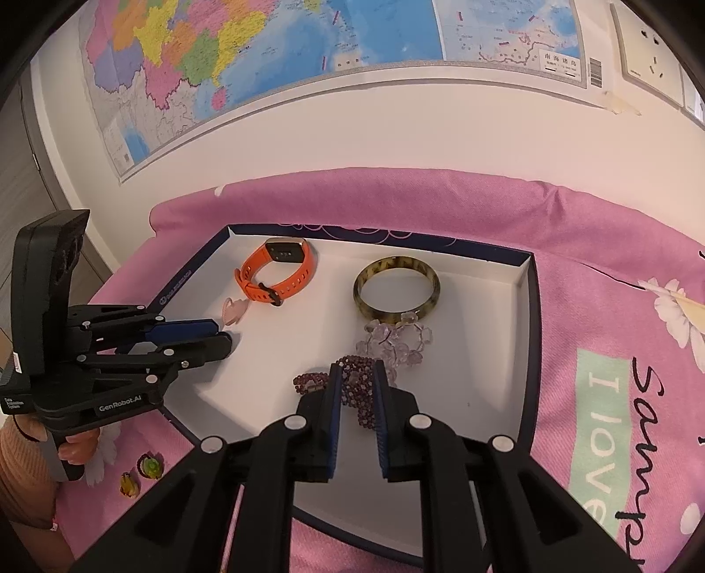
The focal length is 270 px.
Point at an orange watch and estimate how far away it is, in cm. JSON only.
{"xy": [282, 249], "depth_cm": 23.2}
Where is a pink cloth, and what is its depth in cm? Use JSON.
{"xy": [439, 203], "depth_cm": 24.5}
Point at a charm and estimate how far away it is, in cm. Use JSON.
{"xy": [150, 468], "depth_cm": 12.2}
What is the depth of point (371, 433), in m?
0.132
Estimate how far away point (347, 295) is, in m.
0.202
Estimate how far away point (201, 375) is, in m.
0.177
